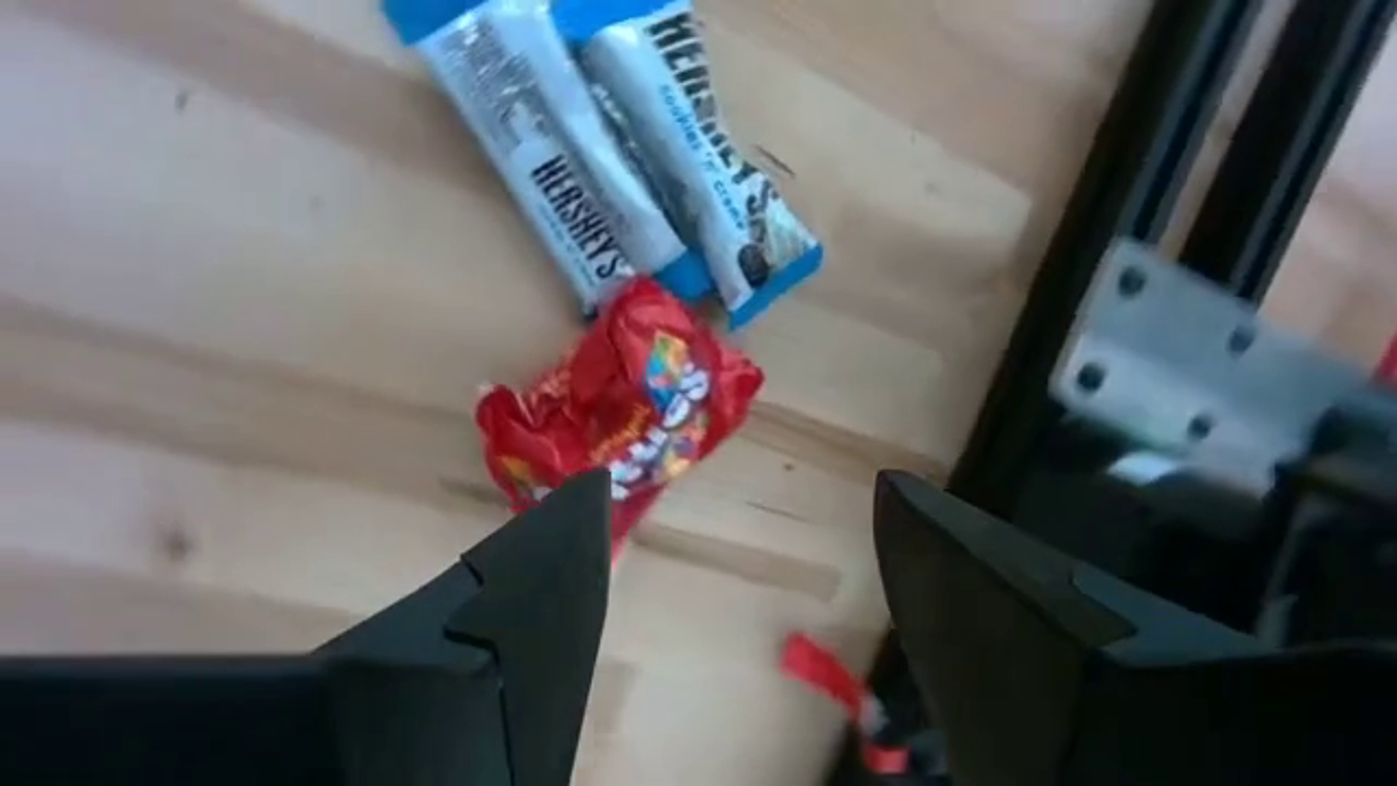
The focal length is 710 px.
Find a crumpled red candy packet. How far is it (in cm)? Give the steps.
Position in the image: (623, 415)
Edges: (511, 509), (698, 319)
Span in the image = sqrt((698 - 511)^2 + (509 - 319)^2) = 267 px
Real span: about 6.6 cm
Depth = focal length * real span / span in the image = 710 * 6.6 / 267 = 17.6 cm
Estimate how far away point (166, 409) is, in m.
0.161
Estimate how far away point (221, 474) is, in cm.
16.8
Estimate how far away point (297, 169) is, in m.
0.159
